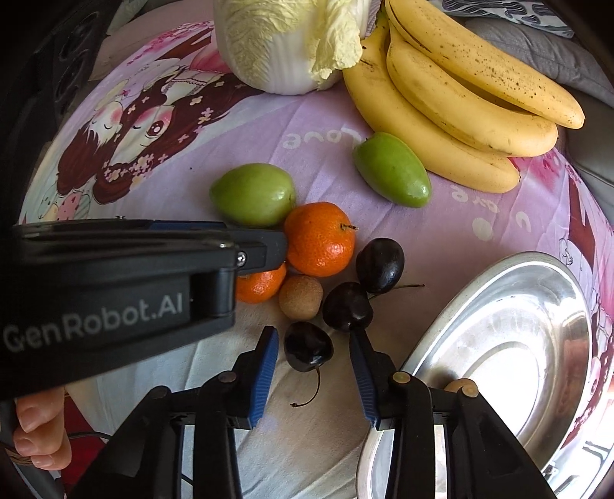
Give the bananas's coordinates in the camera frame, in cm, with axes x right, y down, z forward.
(8.7, -9.8, 10.1)

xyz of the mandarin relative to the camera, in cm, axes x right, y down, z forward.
(-2.6, 0.8, 11.9)

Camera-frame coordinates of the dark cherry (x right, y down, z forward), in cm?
(-0.1, 4.1, 11.5)

